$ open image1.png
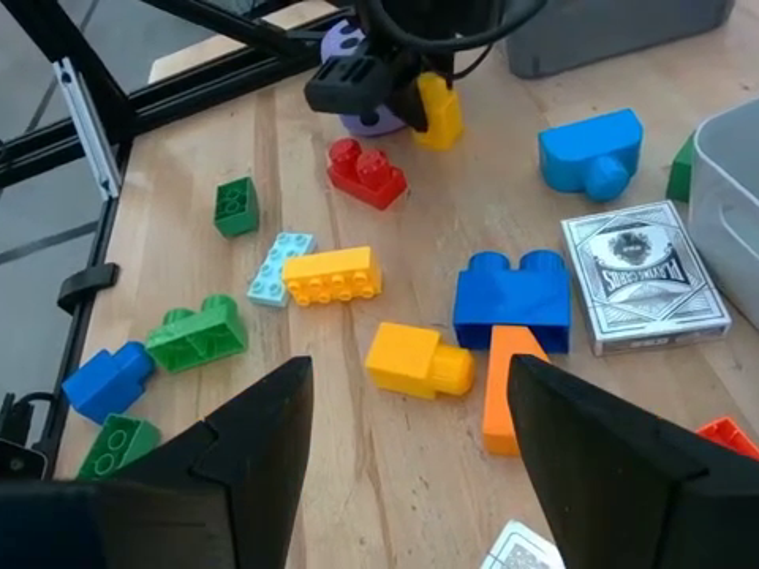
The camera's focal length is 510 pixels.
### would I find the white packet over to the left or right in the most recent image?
Right

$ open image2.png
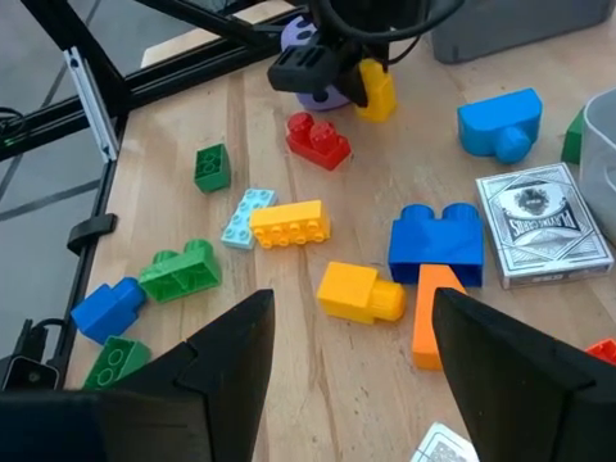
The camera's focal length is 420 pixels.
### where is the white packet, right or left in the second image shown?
Right

